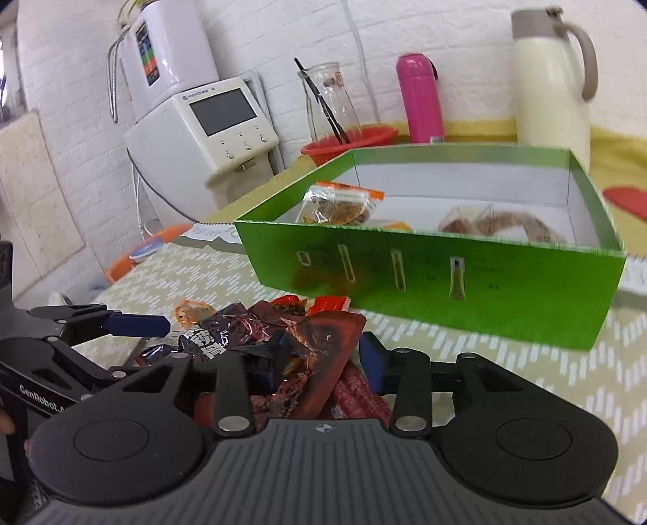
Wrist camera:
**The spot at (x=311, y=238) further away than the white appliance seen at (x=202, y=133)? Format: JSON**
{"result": false}

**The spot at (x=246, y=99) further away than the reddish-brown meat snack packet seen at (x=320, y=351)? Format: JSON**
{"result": true}

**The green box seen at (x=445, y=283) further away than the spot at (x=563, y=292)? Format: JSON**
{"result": true}

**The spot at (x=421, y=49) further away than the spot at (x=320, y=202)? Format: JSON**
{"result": true}

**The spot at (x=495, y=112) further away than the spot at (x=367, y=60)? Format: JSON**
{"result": false}

